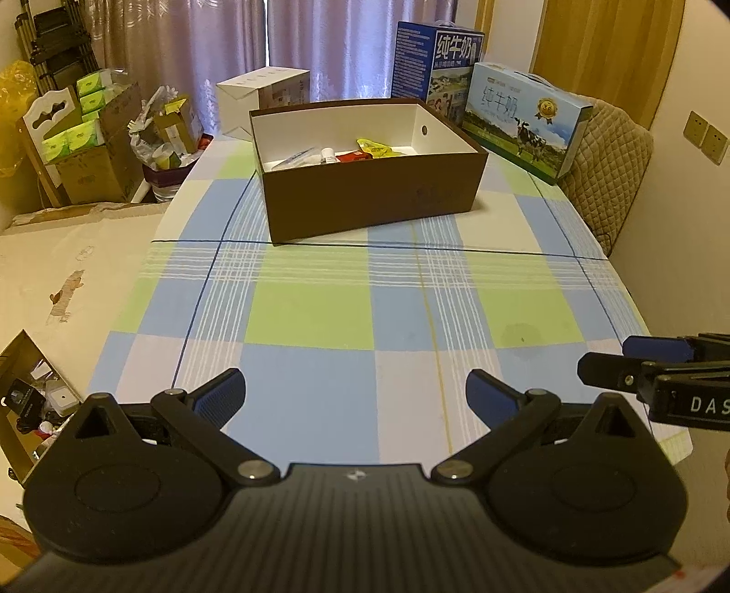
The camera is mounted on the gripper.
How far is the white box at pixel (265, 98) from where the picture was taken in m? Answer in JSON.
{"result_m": 0.606}

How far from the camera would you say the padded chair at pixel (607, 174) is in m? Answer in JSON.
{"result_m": 0.777}

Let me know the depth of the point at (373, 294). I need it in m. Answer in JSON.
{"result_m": 0.428}

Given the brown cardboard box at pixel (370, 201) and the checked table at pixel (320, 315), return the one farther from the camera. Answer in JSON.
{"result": "brown cardboard box"}

